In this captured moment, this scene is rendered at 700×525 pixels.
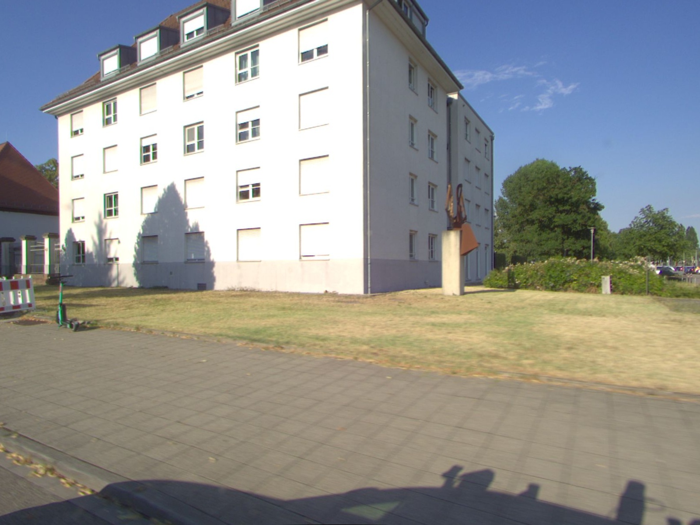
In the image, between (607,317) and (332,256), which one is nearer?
(607,317)

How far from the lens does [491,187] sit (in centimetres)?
3615

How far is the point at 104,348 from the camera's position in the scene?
303 inches

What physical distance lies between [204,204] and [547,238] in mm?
58283

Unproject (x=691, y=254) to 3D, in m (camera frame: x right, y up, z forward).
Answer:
(25.21, 0.52, 32.73)

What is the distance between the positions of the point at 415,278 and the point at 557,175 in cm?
5376

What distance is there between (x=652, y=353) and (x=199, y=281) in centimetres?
1945

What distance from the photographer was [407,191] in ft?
68.2

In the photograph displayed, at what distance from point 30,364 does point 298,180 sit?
1331 centimetres

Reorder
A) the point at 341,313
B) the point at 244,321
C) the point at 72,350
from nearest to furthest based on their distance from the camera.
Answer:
the point at 72,350, the point at 244,321, the point at 341,313

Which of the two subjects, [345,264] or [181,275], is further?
[181,275]

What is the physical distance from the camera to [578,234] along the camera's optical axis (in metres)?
70.9

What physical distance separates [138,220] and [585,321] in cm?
2278

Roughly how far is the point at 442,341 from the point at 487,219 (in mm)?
30112

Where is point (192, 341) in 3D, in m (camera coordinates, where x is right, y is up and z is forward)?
(-3.08, -1.49, 8.22)

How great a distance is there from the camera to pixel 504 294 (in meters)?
19.1

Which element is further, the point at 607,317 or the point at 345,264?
the point at 345,264

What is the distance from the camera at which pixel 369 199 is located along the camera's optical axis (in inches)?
676

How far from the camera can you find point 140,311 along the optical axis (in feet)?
40.8

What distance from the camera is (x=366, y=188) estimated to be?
17134 mm

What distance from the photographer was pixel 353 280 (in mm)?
17169

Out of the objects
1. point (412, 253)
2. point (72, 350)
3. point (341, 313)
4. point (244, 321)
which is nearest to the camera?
point (72, 350)

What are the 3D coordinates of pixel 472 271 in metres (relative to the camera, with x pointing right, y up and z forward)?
(8.75, -0.62, 31.11)
